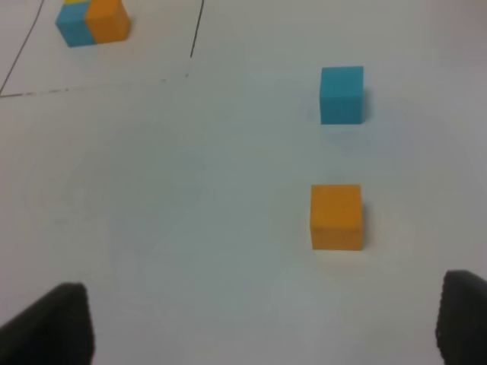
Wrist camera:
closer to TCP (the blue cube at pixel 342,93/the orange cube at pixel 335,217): The orange cube.
